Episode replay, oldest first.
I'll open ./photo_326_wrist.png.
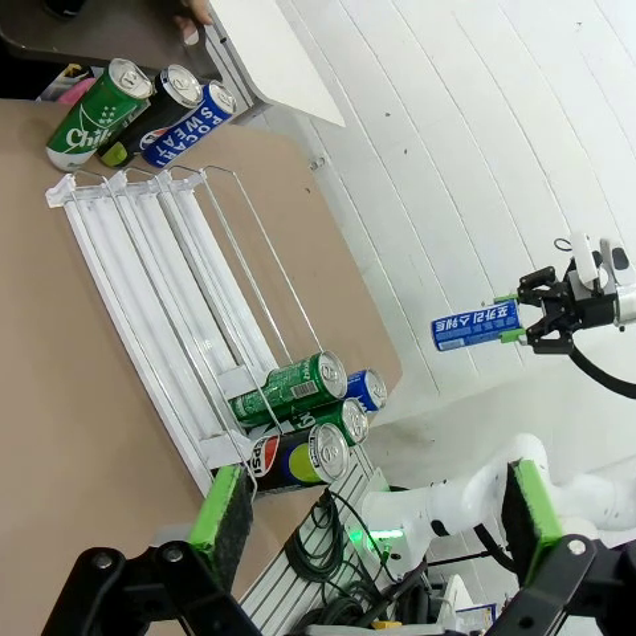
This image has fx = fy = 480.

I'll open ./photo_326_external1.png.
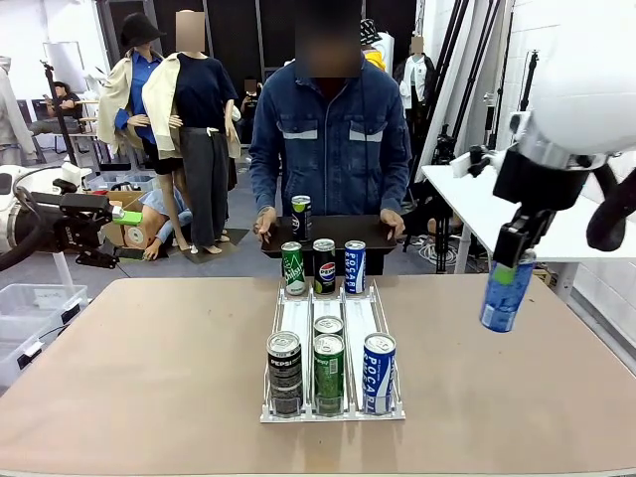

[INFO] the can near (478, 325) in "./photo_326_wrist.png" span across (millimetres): 49
